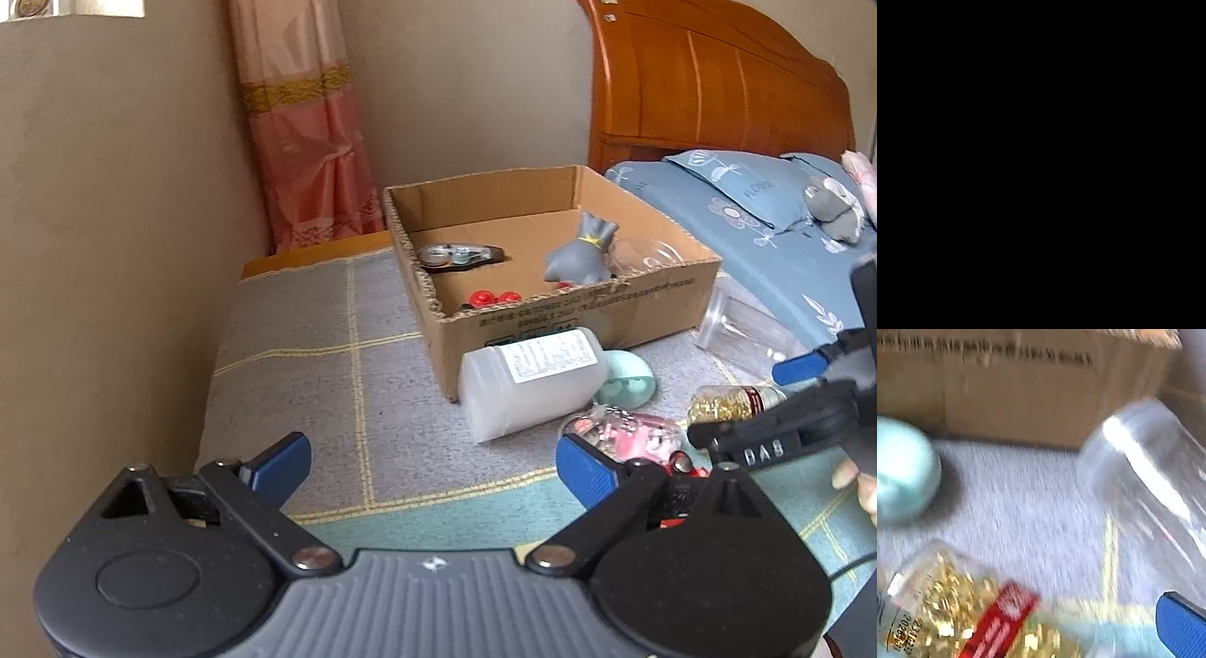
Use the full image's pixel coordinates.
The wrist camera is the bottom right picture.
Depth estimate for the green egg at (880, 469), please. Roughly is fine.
7 inches

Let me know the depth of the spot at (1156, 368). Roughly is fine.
7 inches

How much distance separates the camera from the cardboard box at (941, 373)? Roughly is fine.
7 inches

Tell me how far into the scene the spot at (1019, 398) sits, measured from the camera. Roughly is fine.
8 inches

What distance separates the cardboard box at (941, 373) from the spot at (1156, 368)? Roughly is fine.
4 inches

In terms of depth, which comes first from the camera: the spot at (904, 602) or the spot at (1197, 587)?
The spot at (904, 602)

